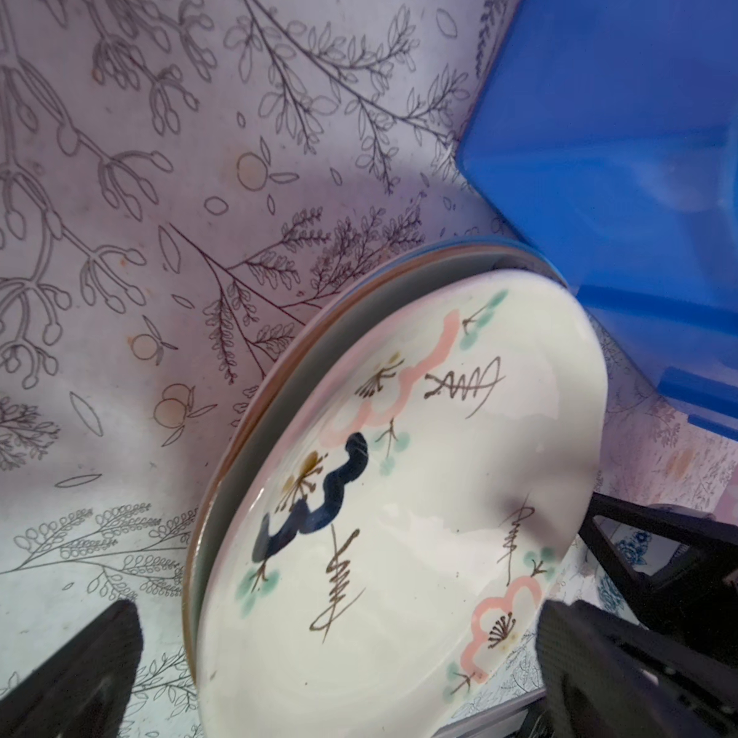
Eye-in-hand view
Measured from the fingertips, the blue plastic bin at (x=737, y=221) is 12 centimeters away.
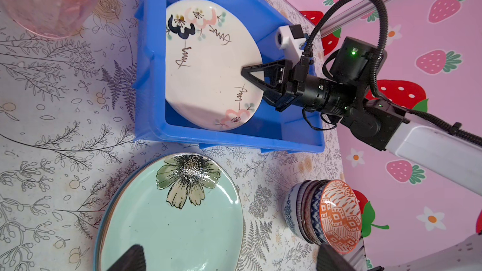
Measured from the fingertips, the mint-green flower plate at (x=174, y=211) is 21 centimeters away.
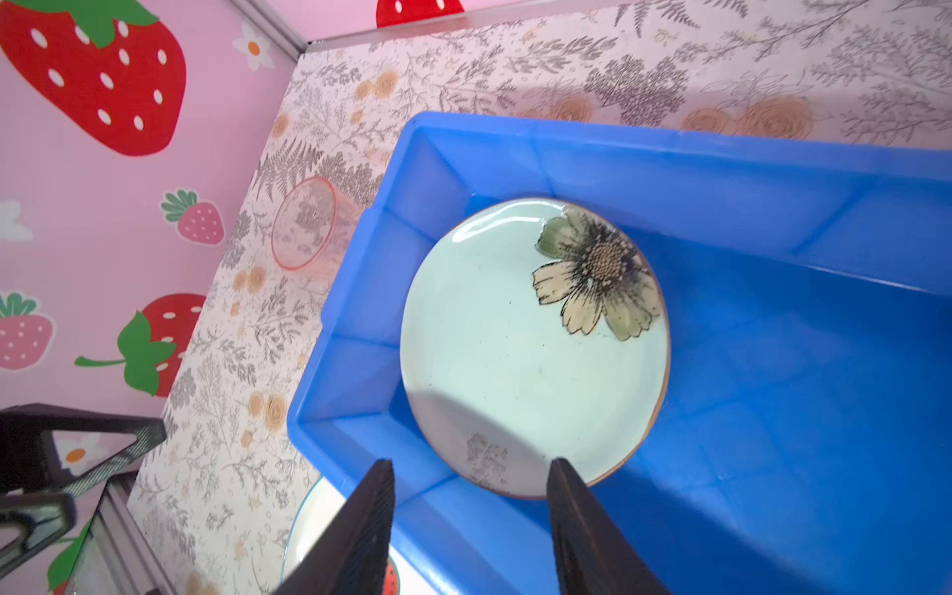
Measured from the fingertips, the blue plastic bin at (x=785, y=484) is 20 centimeters away.
